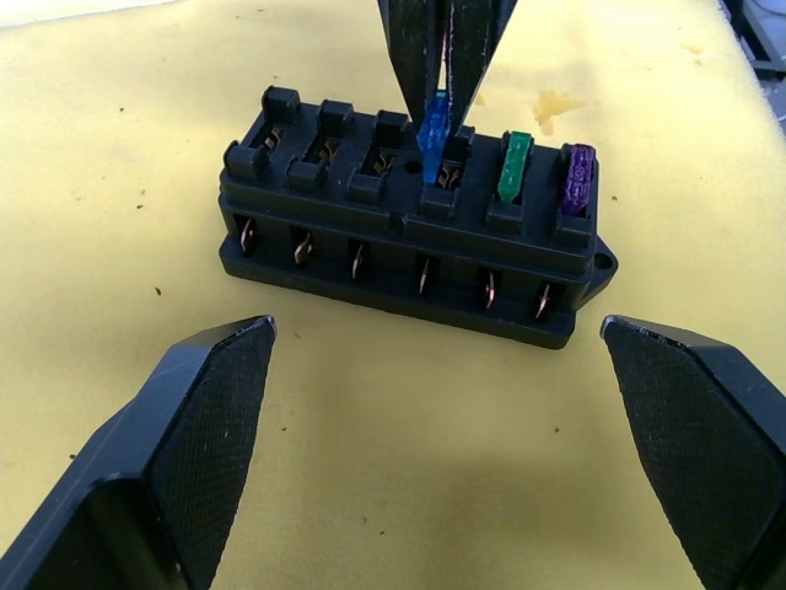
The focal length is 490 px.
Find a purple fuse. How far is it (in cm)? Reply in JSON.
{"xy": [582, 154], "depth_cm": 11.7}
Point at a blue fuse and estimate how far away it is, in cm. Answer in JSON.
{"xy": [432, 135], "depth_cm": 11.5}
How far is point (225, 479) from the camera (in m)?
0.077
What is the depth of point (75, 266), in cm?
13.4
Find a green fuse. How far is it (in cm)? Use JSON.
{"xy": [511, 177], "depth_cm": 11.4}
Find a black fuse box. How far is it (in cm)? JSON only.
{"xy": [332, 212], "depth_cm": 11.6}
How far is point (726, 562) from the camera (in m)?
0.066
